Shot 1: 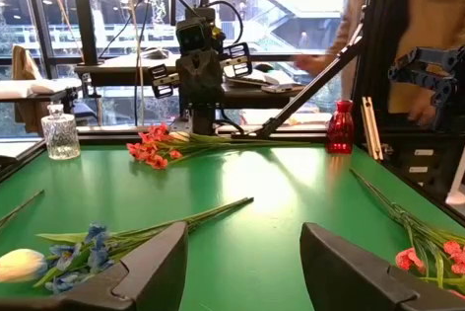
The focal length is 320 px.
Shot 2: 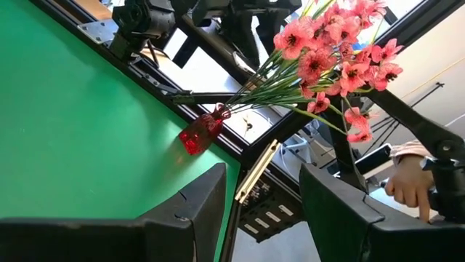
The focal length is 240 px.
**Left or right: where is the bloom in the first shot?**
left

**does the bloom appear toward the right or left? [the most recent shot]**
right

